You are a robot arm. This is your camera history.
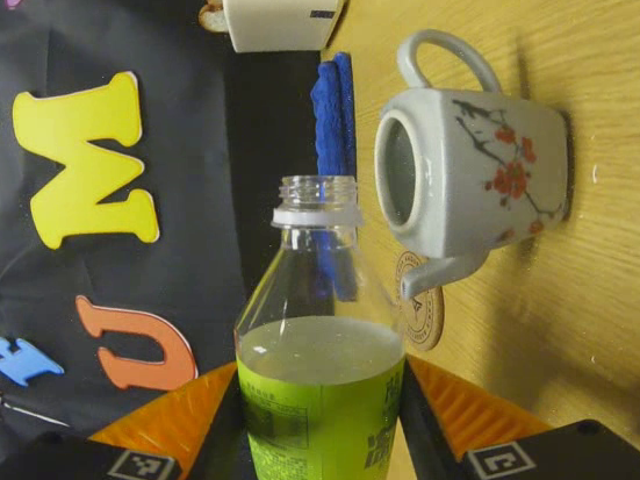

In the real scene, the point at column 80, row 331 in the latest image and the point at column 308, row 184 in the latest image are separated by 34.1 in, point to point.
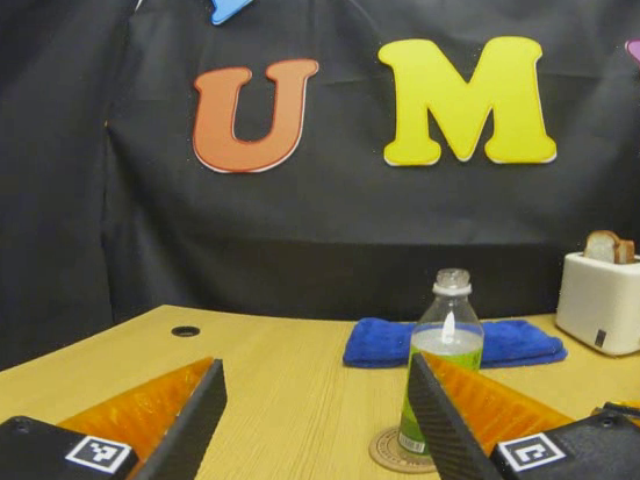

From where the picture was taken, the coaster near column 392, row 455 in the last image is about 10.6 in away.
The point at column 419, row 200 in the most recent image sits 25.5 in from the camera.
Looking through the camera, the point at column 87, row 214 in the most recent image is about 29.7 in away.
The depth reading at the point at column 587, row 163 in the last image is 22.3 in.
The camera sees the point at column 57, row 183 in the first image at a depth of 22.7 in.
